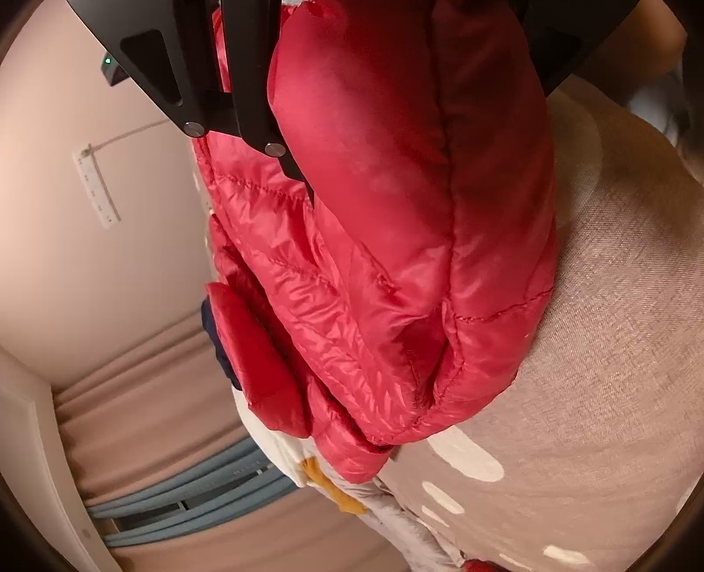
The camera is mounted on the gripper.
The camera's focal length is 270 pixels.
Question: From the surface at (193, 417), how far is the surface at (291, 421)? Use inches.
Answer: around 57.3 in

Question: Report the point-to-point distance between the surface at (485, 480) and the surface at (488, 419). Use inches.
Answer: around 3.1 in

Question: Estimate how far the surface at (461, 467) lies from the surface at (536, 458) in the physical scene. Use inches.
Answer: around 3.3 in

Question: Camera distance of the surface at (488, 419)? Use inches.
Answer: around 4.0 in

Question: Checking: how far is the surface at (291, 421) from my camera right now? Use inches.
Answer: around 8.5 in

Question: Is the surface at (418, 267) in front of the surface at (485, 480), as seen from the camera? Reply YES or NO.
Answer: YES

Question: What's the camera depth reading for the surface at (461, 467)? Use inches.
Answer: around 5.7 in

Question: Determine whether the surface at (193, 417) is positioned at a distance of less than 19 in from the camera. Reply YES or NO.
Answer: NO

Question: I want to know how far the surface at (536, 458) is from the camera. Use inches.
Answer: around 3.2 in

